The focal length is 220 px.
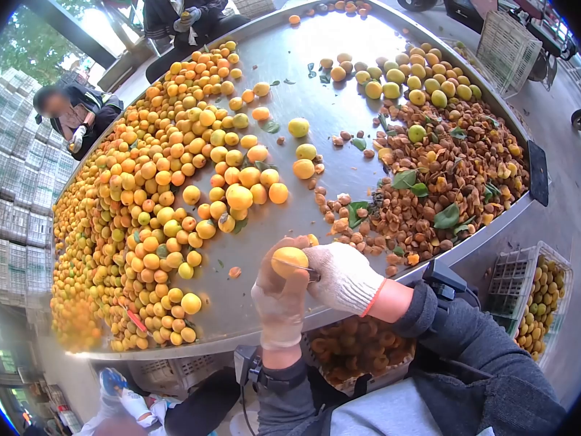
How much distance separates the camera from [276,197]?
45.7cm

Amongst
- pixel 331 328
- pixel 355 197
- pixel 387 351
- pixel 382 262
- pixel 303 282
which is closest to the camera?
pixel 303 282

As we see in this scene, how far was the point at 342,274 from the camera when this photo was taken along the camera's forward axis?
25.0 centimetres

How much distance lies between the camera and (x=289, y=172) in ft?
1.65

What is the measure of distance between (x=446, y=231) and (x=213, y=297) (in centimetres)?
53.8

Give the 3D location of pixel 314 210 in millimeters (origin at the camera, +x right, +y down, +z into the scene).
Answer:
(48, -15, 453)

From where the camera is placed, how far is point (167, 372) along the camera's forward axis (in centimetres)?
82.2

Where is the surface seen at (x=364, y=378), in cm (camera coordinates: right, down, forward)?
(19.2, 41.0, 44.2)

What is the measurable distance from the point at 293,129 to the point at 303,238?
0.971ft

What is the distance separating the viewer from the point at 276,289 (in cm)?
26.8

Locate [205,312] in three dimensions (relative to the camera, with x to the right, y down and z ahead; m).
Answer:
(-0.220, 0.244, 0.514)

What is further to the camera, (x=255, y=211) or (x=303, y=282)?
(x=255, y=211)

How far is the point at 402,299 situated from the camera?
0.24m

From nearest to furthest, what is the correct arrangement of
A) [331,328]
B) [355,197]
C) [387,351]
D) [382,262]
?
[382,262]
[355,197]
[387,351]
[331,328]

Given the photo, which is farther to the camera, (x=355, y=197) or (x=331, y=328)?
(x=331, y=328)

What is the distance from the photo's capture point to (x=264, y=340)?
0.27 meters

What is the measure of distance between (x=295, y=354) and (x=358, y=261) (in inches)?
6.52

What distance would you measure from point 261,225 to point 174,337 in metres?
0.36

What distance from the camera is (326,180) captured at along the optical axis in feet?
1.53

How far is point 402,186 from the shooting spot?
1.331 feet

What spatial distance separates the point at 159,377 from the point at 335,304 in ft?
3.68

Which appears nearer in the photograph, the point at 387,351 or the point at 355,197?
the point at 355,197

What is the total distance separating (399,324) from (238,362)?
0.767 feet
